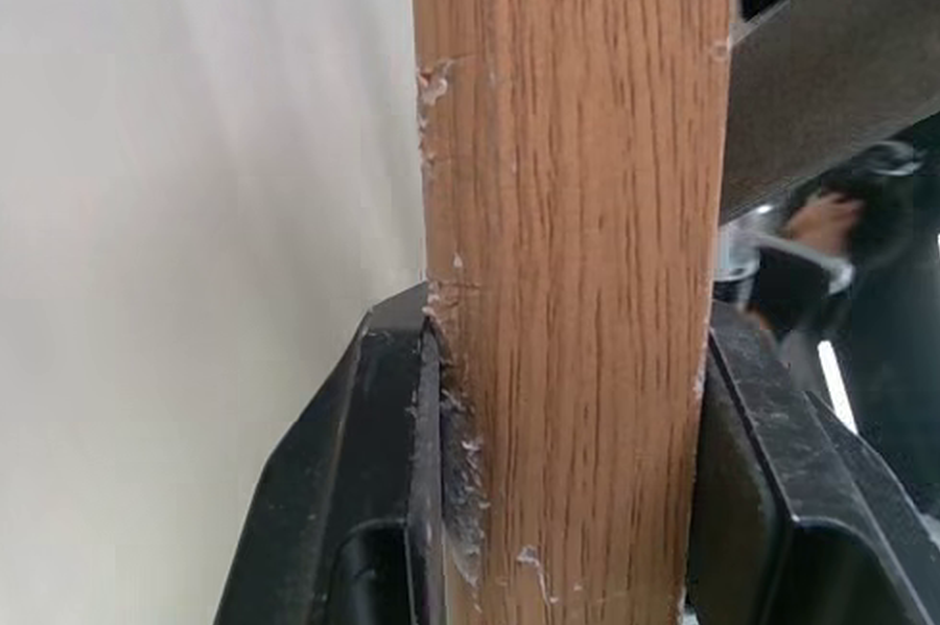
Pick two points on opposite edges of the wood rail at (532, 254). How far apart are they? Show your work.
True span ≈ 2.6 cm
Endpoints: (430, 254), (710, 254)
Apparent span = 710 - 430 = 280 px
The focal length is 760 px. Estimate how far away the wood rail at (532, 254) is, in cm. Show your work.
Depth = focal length · true span / apparent span = 760 · 2.6 / 280 = 7.1 cm
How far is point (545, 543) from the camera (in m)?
0.078
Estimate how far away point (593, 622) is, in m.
0.081
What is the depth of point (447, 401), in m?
0.077
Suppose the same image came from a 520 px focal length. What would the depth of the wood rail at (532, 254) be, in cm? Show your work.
Depth = focal length · true span / apparent span = 520 · 2.6 / 280 = 4.8 cm
